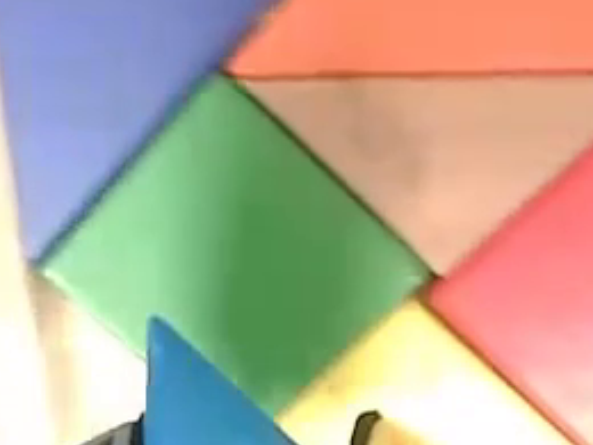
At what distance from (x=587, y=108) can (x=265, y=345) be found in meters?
0.049

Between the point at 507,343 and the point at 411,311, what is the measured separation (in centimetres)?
1.3

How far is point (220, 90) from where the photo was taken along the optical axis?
0.127 m

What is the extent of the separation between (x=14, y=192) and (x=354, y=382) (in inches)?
2.05

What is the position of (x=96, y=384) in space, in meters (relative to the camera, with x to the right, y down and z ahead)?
(-0.029, 0.023, 0.146)

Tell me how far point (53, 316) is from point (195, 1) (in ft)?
0.159

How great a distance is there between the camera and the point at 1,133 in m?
0.132

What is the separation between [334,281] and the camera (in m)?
0.134

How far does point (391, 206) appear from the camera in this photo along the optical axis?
0.437 ft

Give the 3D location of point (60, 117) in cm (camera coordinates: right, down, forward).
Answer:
(-3.0, -1.3, 13.0)

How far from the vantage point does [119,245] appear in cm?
13.4

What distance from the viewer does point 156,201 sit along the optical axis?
13.2 cm

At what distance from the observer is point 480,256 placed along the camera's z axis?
0.436 ft

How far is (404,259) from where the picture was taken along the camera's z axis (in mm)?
133

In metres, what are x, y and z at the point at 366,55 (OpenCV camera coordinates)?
(0.008, -0.020, 0.126)

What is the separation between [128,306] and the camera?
0.136 meters

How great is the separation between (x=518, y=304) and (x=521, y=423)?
19 mm

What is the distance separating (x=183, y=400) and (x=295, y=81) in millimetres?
44
